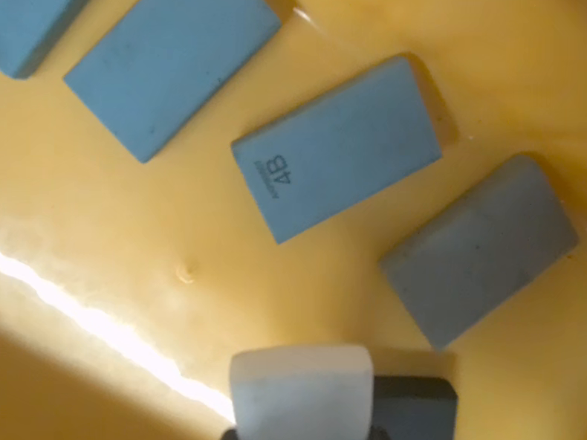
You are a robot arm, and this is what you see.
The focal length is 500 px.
Input: Looking from the camera, where would a wedge on the white eraser at (298,388) stop it from drifting sideways into the dark grey eraser at (501,233), left or right?
Output: Right.
Input: Moving sideways, through which edge could the dark grey eraser at (501,233) leave the frame after the shorter trip: left or right?
Output: Right.
